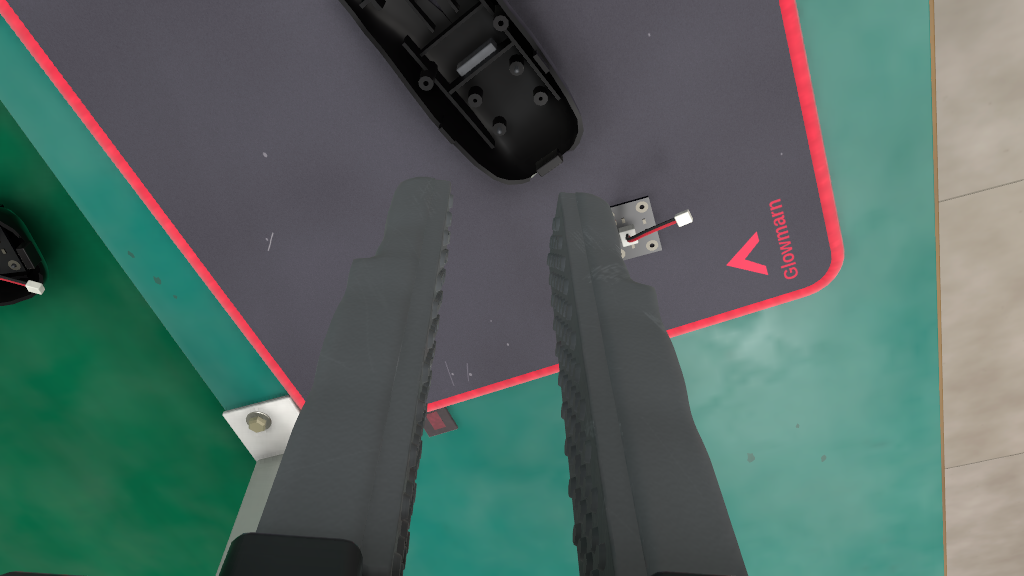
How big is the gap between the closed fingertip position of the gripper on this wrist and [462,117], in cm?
13.1

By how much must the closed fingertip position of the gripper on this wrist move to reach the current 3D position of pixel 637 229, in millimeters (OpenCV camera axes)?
(54, -10, 153)

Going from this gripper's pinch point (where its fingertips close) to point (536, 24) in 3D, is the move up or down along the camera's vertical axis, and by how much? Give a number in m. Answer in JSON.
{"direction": "up", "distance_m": 0.079}

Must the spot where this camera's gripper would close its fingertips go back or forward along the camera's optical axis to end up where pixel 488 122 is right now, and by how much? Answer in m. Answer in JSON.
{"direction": "forward", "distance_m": 0.125}

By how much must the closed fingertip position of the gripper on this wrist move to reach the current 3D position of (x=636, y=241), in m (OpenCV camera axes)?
(0.053, -0.005, 0.152)

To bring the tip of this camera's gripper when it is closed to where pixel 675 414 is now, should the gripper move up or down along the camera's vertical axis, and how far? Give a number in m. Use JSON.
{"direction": "down", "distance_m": 0.031}

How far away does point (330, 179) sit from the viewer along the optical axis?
12.21 inches

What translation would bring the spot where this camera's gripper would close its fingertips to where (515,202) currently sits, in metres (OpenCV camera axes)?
(0.004, -0.020, 0.148)

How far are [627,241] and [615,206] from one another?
0.01 meters

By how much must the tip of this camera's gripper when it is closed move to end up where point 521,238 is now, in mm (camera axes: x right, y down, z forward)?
(6, -6, 158)

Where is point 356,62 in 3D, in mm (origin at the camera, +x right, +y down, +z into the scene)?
(-56, -82, 284)

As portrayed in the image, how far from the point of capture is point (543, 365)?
36.4cm

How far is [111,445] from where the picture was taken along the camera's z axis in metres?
0.41

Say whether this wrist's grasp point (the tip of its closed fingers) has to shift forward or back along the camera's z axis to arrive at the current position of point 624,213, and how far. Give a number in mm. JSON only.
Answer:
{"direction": "forward", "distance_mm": 149}

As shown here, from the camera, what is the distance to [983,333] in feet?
4.27

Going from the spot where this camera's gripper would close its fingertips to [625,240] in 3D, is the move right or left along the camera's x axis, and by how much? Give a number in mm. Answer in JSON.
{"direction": "right", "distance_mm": 49}

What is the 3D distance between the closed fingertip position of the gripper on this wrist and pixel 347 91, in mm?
148

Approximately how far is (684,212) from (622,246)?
0.134 ft

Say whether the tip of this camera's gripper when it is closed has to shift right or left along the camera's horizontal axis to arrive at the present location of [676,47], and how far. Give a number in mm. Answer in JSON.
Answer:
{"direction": "right", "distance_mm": 61}

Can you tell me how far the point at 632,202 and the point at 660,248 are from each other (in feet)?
0.08
